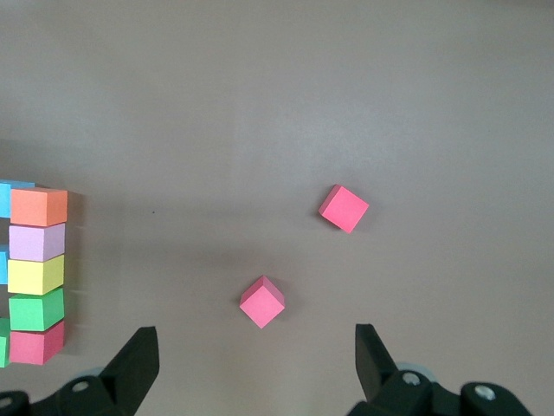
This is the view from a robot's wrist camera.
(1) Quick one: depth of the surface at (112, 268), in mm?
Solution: 653 mm
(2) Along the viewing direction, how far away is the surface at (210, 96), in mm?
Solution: 616 mm
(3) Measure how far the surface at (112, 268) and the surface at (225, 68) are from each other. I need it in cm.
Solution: 43.8 cm
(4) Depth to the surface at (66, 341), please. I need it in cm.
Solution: 67.2 cm
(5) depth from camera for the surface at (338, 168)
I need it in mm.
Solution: 633 mm
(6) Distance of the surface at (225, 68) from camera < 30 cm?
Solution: No
